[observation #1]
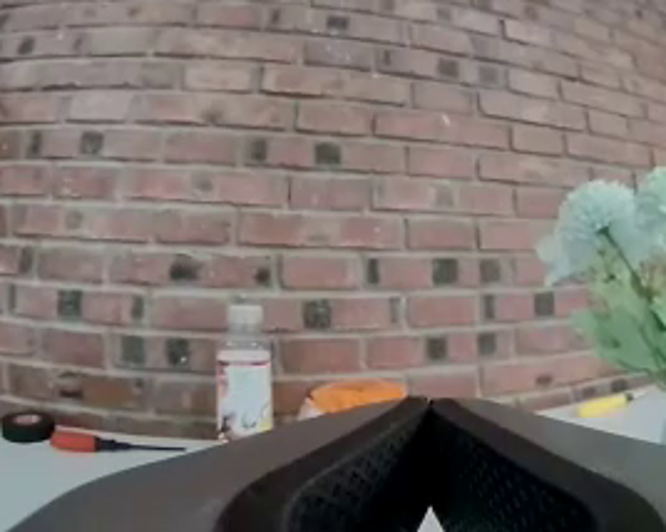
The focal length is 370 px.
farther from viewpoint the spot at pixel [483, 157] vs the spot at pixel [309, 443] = The spot at pixel [483, 157]
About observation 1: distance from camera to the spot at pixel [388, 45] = 55.4 centimeters
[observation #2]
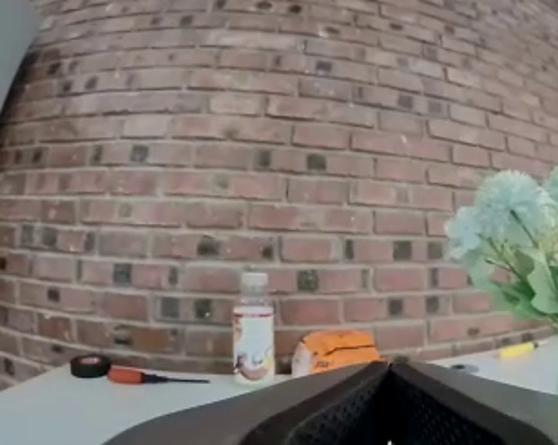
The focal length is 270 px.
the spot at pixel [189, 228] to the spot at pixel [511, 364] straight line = 65.7 centimeters
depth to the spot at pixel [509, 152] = 51.9 centimeters
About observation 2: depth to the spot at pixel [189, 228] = 53.7 centimeters
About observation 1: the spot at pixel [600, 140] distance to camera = 57.4 centimeters
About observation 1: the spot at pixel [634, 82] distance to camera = 58.7 centimeters
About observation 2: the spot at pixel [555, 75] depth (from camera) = 54.7 centimeters
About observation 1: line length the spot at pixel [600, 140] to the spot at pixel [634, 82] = 21.1 centimeters
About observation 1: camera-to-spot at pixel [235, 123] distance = 53.5 centimeters
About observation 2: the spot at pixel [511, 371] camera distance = 31.5 centimeters
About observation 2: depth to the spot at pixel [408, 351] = 47.2 centimeters
